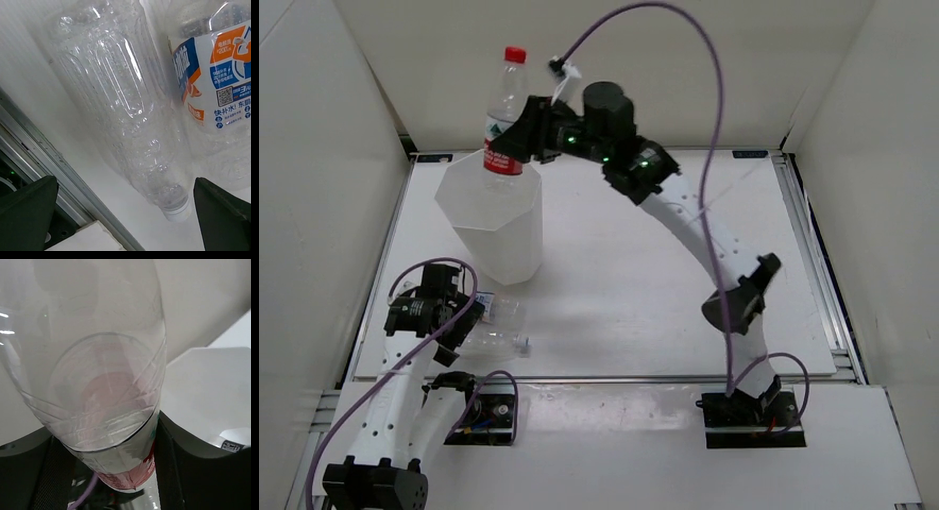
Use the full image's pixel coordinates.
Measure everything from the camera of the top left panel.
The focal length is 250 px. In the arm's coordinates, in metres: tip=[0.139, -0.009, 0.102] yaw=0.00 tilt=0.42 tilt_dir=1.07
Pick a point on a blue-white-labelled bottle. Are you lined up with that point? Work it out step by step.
Blue-white-labelled bottle: pixel (232, 82)
Where the gripper would land: (112, 141)
Offset right in the picture ~ 0.079 m
Offset up in the picture ~ 0.049 m
Picture right, in the arm's axes = (cos(yaw), sin(yaw)) = (cos(0.00), sin(0.00)) = (1.000, 0.000)
Picture up, in the arm's axes = (-sin(yaw), cos(yaw)) = (0.000, 1.000)
Move = offset right * picture right + offset up * picture up = 0.079 * (1.000, 0.000) + 0.049 * (0.000, 1.000) = (0.079, 0.049) m
New position = tip + move = (0.139, -0.009) + (0.079, 0.049) = (0.218, 0.040) m
Distance to move = sqrt(0.079**2 + 0.049**2) = 0.093 m
Lined up (within 0.02 m)? 0.093 >= 0.02, so no
